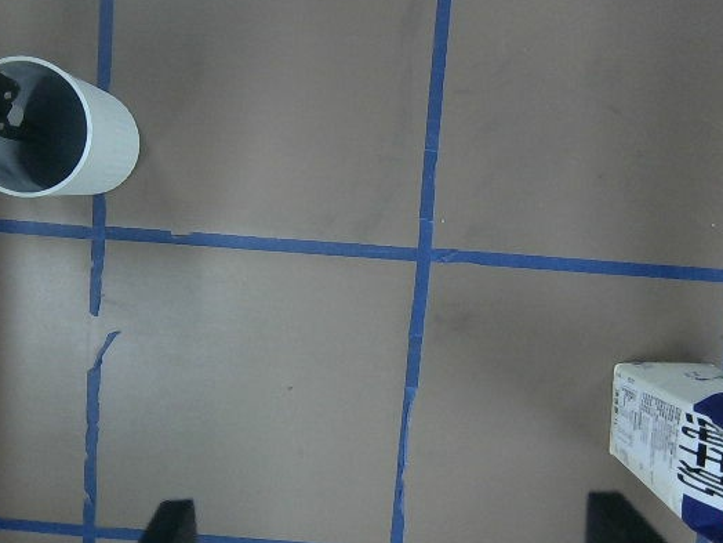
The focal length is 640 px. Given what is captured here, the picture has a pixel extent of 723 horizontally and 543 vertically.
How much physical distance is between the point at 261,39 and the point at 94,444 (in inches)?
13.18

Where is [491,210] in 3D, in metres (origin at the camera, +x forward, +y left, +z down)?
(0.480, -0.097, -0.045)

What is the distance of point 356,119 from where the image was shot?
0.471 meters

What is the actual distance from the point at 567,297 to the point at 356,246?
0.163 metres

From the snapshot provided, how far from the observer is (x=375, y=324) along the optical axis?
1.603 ft

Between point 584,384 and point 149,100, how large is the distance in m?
0.390

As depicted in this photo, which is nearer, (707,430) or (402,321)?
(707,430)

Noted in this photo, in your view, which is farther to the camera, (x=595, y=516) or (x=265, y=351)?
(x=265, y=351)

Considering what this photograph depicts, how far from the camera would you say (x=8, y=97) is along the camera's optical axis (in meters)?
0.331

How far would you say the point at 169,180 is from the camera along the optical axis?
475mm

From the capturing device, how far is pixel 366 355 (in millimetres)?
491

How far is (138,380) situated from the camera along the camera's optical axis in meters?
0.491

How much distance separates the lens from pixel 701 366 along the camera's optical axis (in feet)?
1.510

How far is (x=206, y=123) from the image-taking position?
1.545 ft

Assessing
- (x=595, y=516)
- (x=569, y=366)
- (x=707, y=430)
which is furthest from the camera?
(x=569, y=366)

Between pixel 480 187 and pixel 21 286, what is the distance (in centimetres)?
35.6

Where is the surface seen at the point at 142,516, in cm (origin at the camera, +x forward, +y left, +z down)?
(50.3, 17.4, 19.5)

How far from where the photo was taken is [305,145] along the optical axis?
473 mm

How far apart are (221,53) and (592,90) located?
27.0 cm

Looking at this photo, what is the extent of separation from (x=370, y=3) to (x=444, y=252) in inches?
7.37

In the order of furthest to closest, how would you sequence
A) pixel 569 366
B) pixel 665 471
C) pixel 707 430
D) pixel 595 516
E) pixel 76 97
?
pixel 569 366 > pixel 76 97 > pixel 665 471 > pixel 707 430 > pixel 595 516

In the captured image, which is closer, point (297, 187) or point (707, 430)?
point (707, 430)

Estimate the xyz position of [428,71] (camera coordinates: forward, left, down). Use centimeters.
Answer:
(46.8, -4.8, -14.5)
